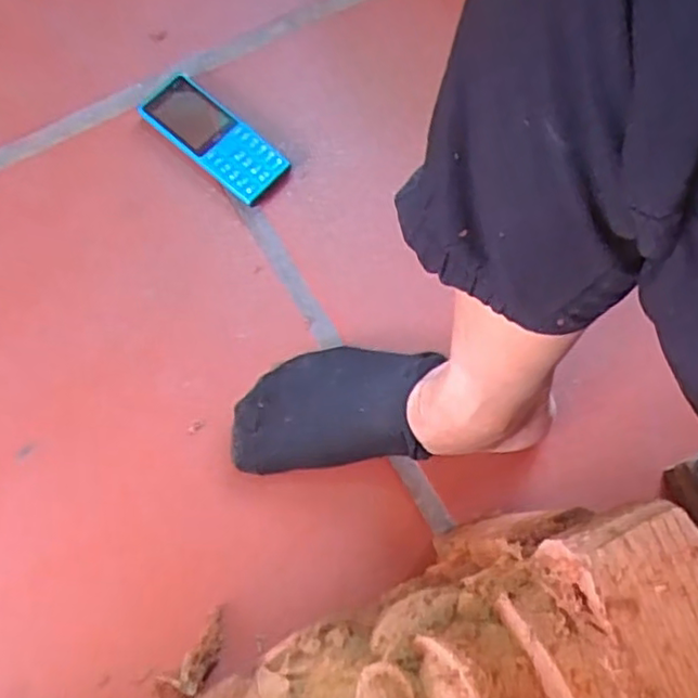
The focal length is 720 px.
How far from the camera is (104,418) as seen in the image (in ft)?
1.773

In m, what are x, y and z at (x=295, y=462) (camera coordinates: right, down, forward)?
(-0.038, 0.081, 0.515)

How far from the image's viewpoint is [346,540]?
52.8 centimetres

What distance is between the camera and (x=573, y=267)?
9.78 inches

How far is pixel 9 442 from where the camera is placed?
0.530 meters

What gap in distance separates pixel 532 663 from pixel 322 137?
46.8 centimetres

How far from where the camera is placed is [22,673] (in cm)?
49.4

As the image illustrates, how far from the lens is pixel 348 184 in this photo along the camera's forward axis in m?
0.601

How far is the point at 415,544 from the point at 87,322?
305mm

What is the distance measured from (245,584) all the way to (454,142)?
1.212 feet

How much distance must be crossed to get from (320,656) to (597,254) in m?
0.210

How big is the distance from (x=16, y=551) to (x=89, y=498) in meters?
0.060

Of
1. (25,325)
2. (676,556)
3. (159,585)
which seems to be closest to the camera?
(676,556)

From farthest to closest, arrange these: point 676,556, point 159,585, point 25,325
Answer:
point 25,325
point 159,585
point 676,556

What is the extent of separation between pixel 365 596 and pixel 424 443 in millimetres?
124

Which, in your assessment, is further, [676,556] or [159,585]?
[159,585]

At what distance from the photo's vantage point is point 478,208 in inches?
10.35

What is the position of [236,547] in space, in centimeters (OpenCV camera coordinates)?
(-8.0, 14.3, 51.6)

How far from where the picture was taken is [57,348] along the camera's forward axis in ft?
1.827

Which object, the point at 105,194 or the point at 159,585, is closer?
the point at 159,585

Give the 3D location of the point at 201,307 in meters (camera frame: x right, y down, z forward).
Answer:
(-0.117, -0.033, 0.569)

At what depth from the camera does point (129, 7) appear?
2.072 feet

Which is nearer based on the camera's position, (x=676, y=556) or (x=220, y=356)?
(x=676, y=556)
